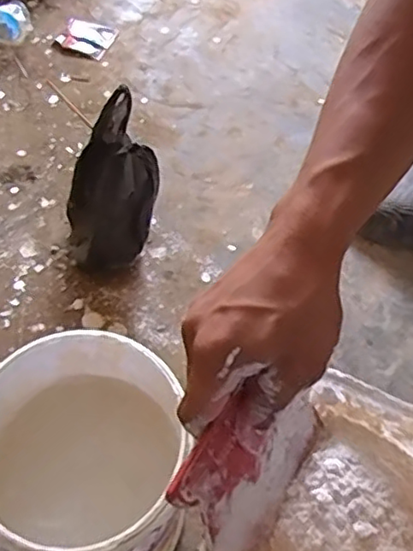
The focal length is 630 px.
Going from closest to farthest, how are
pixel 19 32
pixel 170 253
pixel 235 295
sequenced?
pixel 235 295 → pixel 170 253 → pixel 19 32

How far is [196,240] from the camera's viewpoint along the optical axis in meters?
0.835

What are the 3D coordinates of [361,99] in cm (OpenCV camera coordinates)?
(8.8, -10.3, 36.4)

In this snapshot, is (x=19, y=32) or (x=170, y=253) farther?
(x=19, y=32)

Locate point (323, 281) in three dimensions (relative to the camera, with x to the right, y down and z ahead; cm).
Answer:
(6.2, 0.2, 34.7)

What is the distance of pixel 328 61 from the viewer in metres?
1.109

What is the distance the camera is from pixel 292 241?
1.139ft

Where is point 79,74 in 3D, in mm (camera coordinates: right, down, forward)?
(-214, -341, 1018)

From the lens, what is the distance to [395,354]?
0.758 m

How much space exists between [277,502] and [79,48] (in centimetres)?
86.6

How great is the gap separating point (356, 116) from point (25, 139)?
684mm

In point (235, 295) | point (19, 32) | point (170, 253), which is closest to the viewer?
point (235, 295)

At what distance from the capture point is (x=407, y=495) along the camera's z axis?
0.405 meters

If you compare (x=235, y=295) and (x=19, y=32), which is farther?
(x=19, y=32)

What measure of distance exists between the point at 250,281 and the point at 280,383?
58 mm

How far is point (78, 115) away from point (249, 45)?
346mm

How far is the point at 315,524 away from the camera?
39.4 centimetres

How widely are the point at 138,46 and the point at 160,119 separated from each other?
0.189 metres

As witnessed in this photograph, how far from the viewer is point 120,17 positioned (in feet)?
3.610

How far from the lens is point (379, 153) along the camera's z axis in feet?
1.171

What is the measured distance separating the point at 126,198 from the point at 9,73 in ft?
1.500

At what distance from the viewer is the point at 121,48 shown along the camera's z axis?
1.058m
